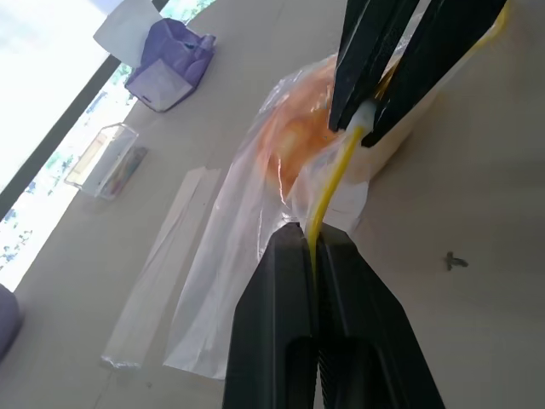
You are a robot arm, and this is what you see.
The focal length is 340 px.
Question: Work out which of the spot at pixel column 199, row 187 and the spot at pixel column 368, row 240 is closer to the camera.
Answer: spot at pixel column 368, row 240

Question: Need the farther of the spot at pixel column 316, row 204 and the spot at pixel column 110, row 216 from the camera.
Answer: spot at pixel column 110, row 216

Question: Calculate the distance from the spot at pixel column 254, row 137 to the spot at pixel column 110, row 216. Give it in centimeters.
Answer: 25.0

